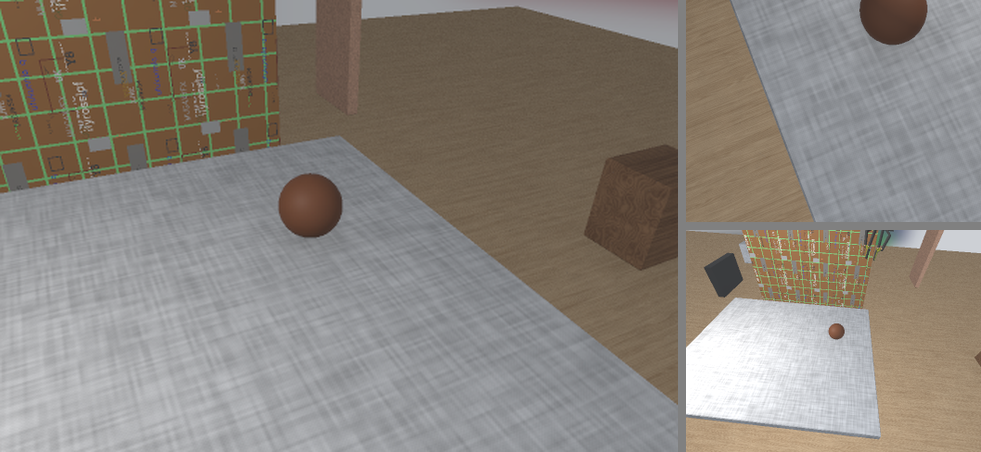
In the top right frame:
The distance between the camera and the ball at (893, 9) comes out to 36.4 cm.
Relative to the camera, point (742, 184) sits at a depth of 121.8 cm.
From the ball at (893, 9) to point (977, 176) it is 17.4 cm.
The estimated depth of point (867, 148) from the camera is 38.5 cm.
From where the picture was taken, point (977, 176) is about 36.2 cm away.
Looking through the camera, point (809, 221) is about 115.5 cm away.
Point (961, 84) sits 39.6 cm from the camera.
